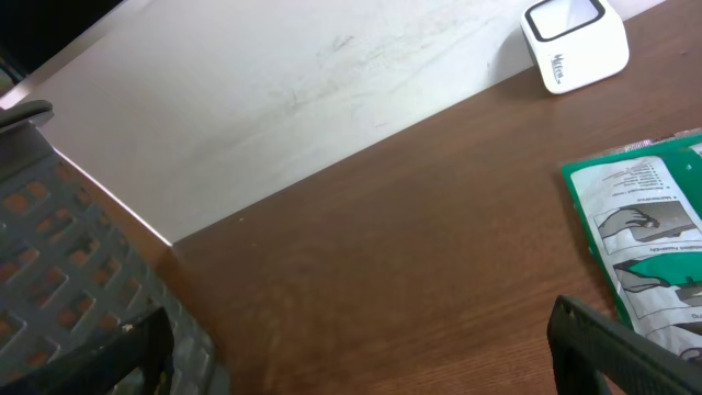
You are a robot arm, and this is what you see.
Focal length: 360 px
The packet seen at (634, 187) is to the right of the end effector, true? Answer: Yes
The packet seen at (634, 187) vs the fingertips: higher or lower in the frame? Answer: Higher
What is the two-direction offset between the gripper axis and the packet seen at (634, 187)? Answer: 21.2 cm right and 3.7 cm down
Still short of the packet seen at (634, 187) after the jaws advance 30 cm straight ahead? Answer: No
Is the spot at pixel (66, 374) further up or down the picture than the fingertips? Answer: Down
